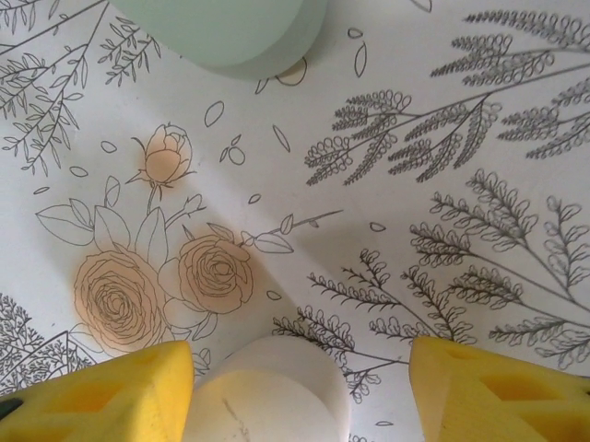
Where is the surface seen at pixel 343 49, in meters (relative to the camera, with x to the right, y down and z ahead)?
(0.012, -0.044, 0.092)

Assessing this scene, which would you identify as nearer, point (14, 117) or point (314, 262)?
point (314, 262)

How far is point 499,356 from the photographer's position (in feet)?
0.254

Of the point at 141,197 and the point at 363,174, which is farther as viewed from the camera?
the point at 141,197

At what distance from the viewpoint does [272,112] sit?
100 mm

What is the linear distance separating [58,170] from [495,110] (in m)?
0.137

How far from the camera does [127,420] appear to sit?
6.1 cm

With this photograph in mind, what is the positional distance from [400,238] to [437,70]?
4.3cm

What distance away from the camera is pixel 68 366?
140 millimetres

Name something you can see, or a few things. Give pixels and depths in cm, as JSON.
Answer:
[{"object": "white oval charging case", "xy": [267, 396], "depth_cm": 8.5}]

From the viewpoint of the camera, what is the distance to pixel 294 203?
0.103m

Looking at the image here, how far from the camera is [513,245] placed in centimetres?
9.0

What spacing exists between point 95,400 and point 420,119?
97mm

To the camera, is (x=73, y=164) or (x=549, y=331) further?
(x=73, y=164)

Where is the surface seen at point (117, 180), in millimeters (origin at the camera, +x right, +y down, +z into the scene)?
(-59, -13, 118)

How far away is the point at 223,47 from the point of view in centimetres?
7.6

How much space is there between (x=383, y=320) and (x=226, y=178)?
62 mm

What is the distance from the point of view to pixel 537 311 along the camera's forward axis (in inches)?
3.57
